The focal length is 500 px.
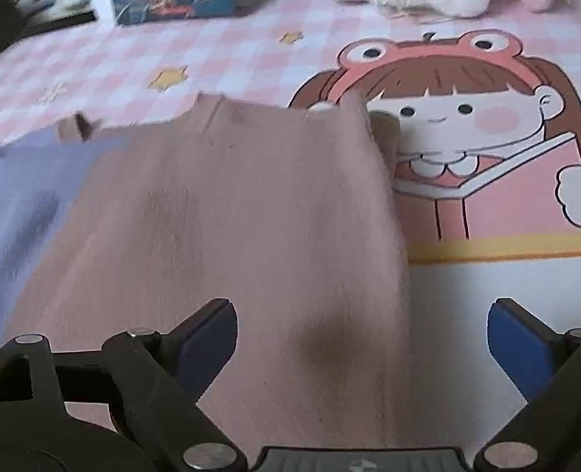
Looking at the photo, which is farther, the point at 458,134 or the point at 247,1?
the point at 247,1

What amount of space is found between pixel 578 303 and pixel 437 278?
0.065 metres

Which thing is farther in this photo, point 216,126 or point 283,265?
point 216,126

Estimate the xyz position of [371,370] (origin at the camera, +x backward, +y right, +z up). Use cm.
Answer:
(-17.8, 2.8, -4.8)

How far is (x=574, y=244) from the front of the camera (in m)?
0.217

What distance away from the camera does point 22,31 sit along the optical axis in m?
0.624

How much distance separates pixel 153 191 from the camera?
0.273 m

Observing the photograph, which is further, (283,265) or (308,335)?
(283,265)

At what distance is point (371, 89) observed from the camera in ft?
1.095

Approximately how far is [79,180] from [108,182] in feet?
0.100

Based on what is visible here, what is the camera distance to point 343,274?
0.688 feet

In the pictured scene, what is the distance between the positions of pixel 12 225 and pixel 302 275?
7.54 inches

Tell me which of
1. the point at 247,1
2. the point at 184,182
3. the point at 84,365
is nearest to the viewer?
the point at 84,365

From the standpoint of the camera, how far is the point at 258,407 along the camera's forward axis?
0.180m

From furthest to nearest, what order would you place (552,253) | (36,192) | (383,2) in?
(383,2)
(36,192)
(552,253)

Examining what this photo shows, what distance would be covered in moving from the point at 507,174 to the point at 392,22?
7.95 inches

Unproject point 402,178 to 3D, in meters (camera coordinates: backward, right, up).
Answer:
(-0.272, 0.061, 0.031)

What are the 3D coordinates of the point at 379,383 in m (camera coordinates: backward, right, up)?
(-0.174, 0.030, -0.053)

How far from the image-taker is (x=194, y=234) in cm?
24.6

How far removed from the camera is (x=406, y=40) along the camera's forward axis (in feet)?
1.211

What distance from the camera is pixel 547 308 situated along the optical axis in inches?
7.88

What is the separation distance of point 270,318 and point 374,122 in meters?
0.147

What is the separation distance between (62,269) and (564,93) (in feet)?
1.048
